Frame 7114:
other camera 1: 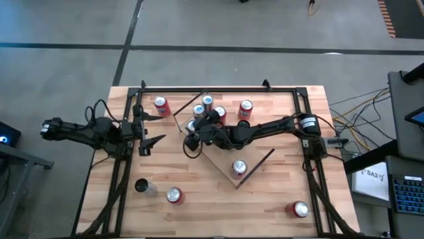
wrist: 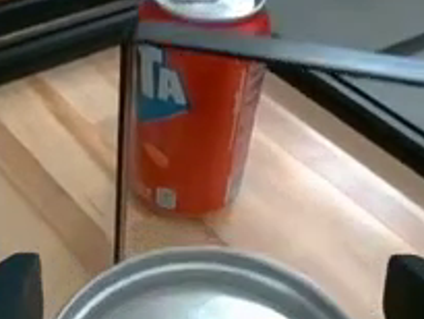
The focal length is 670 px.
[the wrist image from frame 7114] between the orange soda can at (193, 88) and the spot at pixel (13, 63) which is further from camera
The farther one is the spot at pixel (13, 63).

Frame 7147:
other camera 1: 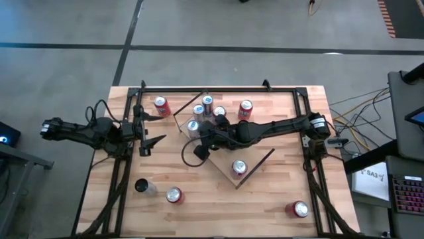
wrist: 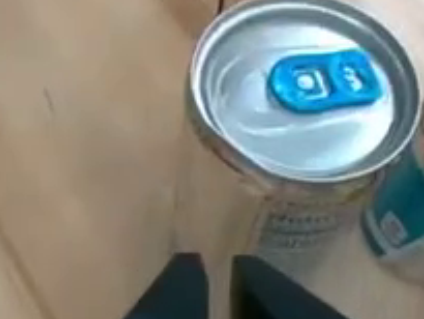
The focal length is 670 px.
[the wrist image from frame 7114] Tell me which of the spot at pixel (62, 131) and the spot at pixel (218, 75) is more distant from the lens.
The spot at pixel (62, 131) is more distant.

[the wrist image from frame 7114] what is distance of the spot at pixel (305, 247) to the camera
About 363 mm.

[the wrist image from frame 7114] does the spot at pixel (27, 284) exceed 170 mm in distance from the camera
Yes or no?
No

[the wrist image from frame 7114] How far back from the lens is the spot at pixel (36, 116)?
Looks like 420 mm.

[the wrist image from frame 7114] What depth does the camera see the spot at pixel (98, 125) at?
I'd estimate 420 mm.

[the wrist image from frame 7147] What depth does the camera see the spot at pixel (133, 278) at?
Around 311 mm.

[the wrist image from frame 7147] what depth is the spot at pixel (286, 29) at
That's 187 mm.

